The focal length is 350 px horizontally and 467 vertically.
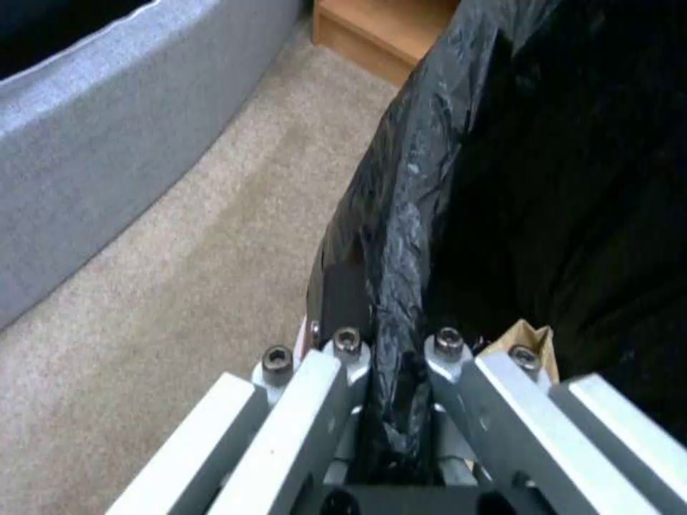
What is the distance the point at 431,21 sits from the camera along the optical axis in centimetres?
73.5

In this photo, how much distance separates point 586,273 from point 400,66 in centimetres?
55.2

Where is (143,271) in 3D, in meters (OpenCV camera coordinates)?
(-0.270, 0.014, 0.469)

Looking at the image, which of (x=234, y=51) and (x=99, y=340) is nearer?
(x=99, y=340)

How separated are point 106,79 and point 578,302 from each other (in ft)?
1.551

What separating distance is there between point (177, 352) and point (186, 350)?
0.036ft

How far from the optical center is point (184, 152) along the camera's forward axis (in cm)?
52.1

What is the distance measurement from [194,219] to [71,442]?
0.250 m

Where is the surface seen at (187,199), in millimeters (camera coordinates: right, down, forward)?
(-237, -66, 530)

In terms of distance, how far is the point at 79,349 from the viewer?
1.356 ft

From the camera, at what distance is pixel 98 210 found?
43.7 cm

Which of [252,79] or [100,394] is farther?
[252,79]

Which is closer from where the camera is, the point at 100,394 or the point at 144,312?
the point at 100,394

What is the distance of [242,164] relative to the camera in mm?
576

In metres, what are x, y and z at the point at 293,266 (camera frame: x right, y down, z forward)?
(-0.073, 0.010, 0.506)

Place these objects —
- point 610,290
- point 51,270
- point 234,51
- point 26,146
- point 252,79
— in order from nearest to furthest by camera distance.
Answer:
point 610,290 < point 26,146 < point 51,270 < point 234,51 < point 252,79

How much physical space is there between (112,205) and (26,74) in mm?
141

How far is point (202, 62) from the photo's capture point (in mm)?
487

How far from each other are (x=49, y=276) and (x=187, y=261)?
0.157 metres

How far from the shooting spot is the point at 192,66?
47.2 centimetres

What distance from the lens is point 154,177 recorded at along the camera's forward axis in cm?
49.2

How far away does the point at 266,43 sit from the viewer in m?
0.627

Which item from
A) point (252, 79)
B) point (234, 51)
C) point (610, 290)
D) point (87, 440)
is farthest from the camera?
point (252, 79)
